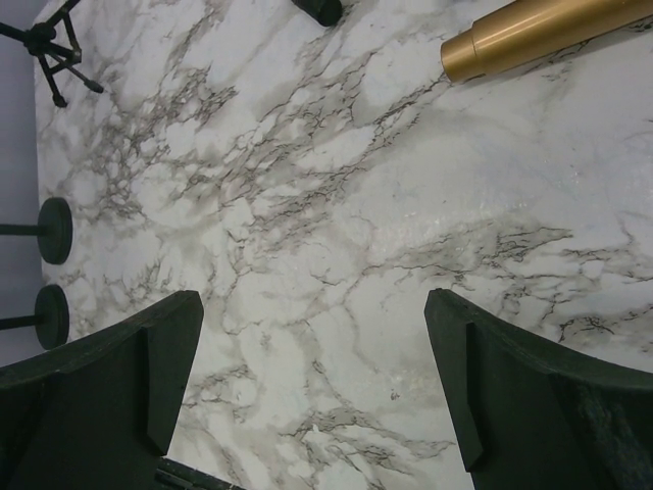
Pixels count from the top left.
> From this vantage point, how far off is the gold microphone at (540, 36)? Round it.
about 20cm
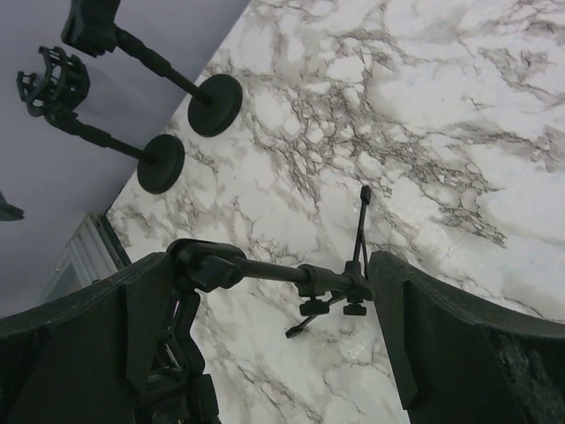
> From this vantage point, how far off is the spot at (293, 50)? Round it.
about 52cm
